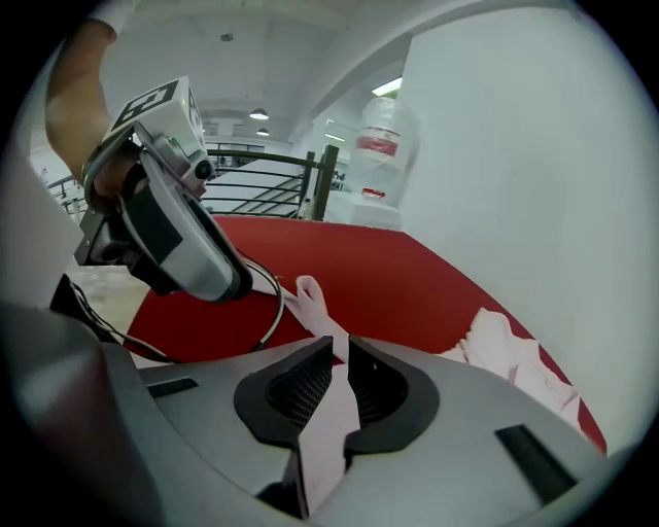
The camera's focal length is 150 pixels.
(1) Check which of pixel (424,220) and pixel (280,120) is farther from the camera.
Solution: Pixel (280,120).
(2) Which is at less depth: pixel (424,208) or pixel (461,248)?
Solution: Pixel (461,248).
(3) Q: distance between pixel (338,406) and pixel (280,120)?
Solution: 5.851 m.
(4) How distant is pixel (424,208) from pixel (424,220)?
Solution: 0.055 m.
(5) What's the range from the camera to pixel (338,406)?
Solution: 0.102 m.
